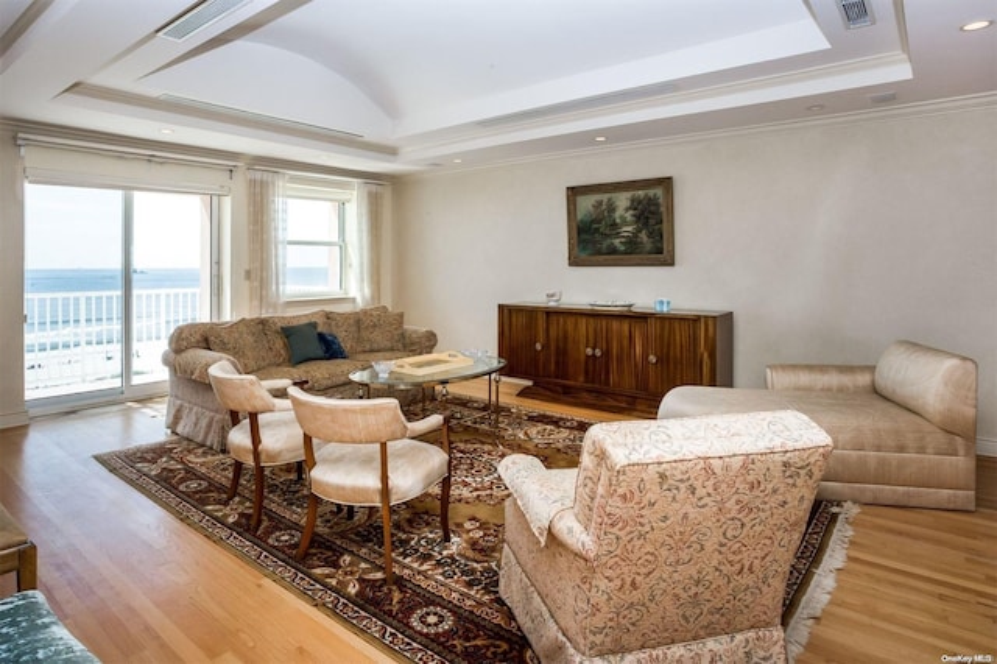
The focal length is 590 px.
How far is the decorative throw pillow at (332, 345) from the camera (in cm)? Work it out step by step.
Edge pixels: (317, 332), (347, 358)
Physical size ≈ 36.6 cm
Size in the image = √((347 − 317)² + (358 − 332)²) = 40 px
Depth = focal length × physical size ÷ size in the image = 590 × 36.6 ÷ 40 = 539.9 cm
